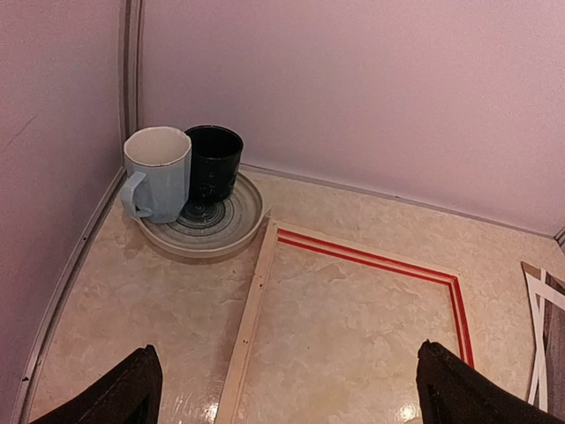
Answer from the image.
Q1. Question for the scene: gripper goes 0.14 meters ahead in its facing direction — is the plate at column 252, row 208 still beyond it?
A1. yes

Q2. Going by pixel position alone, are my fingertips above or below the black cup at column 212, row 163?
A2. The fingertips appear below the black cup at column 212, row 163 in the picture.

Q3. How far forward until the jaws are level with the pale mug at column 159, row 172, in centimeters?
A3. Approximately 24.8 centimeters.

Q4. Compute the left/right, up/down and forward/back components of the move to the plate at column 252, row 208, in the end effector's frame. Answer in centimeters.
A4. Shift 4.6 centimeters left, 11.0 centimeters down and 35.5 centimeters forward.

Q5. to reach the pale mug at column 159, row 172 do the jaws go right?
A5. no

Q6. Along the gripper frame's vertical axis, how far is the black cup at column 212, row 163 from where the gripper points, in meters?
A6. Move the gripper 0.029 meters down.

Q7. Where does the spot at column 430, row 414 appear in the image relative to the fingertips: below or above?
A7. The spot at column 430, row 414 appears below the fingertips in the image.

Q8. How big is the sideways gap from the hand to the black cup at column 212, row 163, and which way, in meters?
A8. 0.091 meters left or so.

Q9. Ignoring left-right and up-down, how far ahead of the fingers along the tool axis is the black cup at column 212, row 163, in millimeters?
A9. 317 millimeters forward.

